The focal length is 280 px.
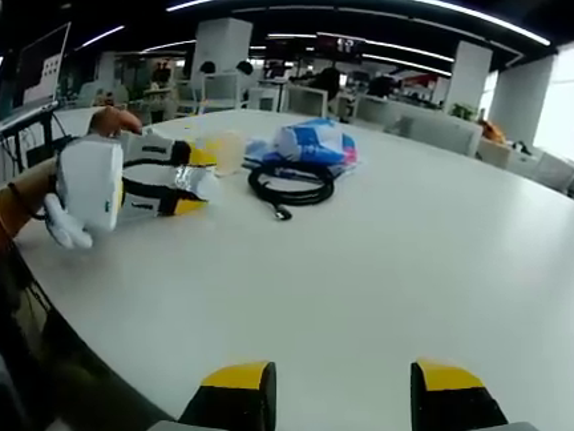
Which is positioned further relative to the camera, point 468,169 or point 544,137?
point 544,137

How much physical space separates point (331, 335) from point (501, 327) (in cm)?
16.4

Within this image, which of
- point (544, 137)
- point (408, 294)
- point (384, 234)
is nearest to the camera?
point (408, 294)

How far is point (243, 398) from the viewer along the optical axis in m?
0.077

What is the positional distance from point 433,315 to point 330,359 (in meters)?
0.105

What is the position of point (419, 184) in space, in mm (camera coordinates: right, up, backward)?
(269, 69, -533)

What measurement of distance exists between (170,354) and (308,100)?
9.781 ft

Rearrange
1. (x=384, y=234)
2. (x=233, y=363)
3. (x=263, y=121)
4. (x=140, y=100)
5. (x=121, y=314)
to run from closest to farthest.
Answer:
(x=233, y=363)
(x=121, y=314)
(x=384, y=234)
(x=263, y=121)
(x=140, y=100)

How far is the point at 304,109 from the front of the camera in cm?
288.6

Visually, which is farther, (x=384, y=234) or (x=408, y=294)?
(x=384, y=234)

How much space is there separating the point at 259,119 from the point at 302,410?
1095 millimetres

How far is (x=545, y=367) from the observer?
0.448ft

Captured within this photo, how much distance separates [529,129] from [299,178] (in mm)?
4570

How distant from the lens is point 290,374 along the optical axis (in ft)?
0.514

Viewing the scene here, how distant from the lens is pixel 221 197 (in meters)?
0.383

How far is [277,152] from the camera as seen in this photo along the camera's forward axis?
0.530 meters

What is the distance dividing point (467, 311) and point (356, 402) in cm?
14.6

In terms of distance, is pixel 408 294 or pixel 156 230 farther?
pixel 156 230

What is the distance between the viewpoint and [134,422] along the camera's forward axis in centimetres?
11.2

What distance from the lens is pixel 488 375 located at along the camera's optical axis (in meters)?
0.144

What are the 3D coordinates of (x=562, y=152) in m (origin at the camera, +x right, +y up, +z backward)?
(3.322, 0.920, -2.157)

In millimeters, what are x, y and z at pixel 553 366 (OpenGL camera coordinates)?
(231, -132, -136)

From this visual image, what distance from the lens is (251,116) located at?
46.13 inches
